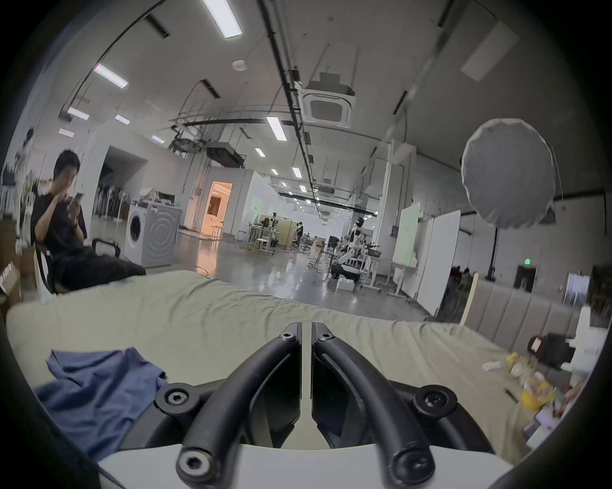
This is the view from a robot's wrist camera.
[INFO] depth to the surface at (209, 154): 584.2 cm
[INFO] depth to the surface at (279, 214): 779.8 cm
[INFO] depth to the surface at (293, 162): 743.7 cm
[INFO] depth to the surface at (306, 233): 767.1 cm
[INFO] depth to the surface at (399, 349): 60.5 cm
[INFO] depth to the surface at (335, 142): 653.6 cm
